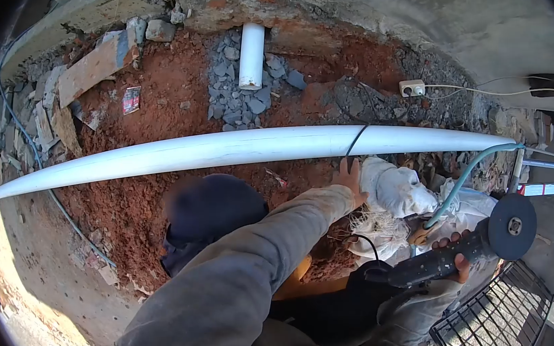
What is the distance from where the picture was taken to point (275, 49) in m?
0.81

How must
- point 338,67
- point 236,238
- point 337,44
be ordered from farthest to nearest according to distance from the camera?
1. point 338,67
2. point 337,44
3. point 236,238

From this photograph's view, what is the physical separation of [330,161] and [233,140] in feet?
1.20

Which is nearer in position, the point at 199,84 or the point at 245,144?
the point at 245,144

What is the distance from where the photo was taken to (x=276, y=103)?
2.752 ft

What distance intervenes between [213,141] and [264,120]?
1.266ft

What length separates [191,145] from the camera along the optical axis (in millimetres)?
487

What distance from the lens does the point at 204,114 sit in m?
0.74

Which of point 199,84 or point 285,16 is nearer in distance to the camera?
point 285,16

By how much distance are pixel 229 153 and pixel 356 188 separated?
30.6 cm

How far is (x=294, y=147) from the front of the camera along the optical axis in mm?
511

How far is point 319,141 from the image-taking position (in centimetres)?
51.8

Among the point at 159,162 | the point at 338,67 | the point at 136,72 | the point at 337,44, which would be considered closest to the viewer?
the point at 159,162

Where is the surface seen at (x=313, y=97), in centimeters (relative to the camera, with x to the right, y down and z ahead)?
(13.4, -27.9, 72.7)

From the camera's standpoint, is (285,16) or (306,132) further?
(285,16)

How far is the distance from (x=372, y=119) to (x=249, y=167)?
478 millimetres

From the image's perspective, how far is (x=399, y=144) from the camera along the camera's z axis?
22.01 inches

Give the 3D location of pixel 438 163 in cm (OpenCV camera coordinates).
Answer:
(70.2, -4.7, 70.6)

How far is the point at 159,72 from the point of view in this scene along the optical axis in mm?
648

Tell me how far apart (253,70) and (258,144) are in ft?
1.22

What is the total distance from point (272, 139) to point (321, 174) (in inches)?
11.15

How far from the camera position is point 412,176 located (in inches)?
19.03

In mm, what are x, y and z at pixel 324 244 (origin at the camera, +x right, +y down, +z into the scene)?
(171, 257, 706)
